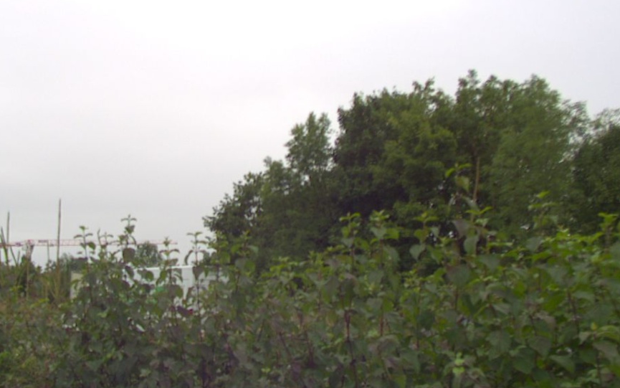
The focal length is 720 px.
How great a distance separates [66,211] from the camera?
3948 millimetres

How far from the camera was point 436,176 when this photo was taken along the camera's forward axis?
31.9 metres

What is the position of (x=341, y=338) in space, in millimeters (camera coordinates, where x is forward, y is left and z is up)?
(2646, -113, -516)

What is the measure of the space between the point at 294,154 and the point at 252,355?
33770mm

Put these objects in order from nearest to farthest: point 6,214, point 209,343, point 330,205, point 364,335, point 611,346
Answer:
point 611,346 < point 364,335 < point 209,343 < point 6,214 < point 330,205

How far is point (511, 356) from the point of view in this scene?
102 inches

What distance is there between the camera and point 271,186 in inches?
1454

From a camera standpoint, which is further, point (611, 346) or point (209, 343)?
point (209, 343)

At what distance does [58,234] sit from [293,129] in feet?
114

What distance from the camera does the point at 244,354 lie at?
3464 millimetres

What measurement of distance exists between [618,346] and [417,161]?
99.0ft

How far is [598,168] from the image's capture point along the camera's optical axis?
93.8 ft

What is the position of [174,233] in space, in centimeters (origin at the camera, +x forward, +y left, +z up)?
(345, 66, -18)

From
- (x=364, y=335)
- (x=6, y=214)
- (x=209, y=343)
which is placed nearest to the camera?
(x=364, y=335)

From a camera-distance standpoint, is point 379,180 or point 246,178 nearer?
point 379,180

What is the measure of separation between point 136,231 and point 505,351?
1.93 m

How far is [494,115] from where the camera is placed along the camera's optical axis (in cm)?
3334

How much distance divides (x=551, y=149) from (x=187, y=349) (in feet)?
88.2

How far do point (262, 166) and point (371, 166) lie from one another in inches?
230

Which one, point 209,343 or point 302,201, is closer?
point 209,343

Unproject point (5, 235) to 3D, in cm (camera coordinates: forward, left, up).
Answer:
(450, 202, -25)

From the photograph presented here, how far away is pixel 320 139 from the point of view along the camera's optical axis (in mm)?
37813

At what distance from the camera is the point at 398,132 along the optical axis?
1366 inches
